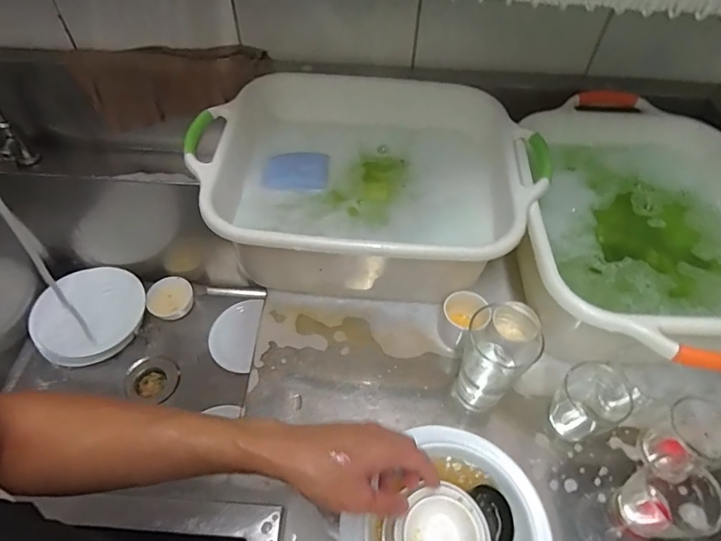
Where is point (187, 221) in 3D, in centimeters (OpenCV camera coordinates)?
(-39.8, -11.3, 105.6)

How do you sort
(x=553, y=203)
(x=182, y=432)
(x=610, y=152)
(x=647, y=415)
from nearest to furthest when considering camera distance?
1. (x=182, y=432)
2. (x=647, y=415)
3. (x=553, y=203)
4. (x=610, y=152)

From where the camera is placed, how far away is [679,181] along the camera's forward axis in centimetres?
73.0

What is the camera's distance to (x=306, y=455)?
1.306 feet

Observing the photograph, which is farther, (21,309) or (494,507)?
(21,309)

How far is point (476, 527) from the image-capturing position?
0.455 m

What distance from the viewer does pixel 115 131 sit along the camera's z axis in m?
0.892

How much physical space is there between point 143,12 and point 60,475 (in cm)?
69.4

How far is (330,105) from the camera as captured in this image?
77.6cm

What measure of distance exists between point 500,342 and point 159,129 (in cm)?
74.0

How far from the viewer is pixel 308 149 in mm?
757

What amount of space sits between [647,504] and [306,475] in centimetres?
41.8

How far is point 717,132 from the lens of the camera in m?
0.716

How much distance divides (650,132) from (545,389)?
45.1 centimetres

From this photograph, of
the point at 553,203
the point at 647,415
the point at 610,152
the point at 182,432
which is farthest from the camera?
the point at 610,152

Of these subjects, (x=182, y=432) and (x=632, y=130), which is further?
(x=632, y=130)

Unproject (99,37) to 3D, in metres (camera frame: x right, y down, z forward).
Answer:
(-0.452, -0.404, 0.796)

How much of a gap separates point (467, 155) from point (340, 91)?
24.5 cm

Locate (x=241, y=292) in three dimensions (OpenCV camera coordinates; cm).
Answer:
(-29.1, 5.3, 112.7)

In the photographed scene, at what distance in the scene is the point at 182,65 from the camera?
783 millimetres

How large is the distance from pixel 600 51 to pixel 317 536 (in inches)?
32.78

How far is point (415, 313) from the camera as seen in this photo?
2.357ft

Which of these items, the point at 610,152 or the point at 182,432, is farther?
the point at 610,152
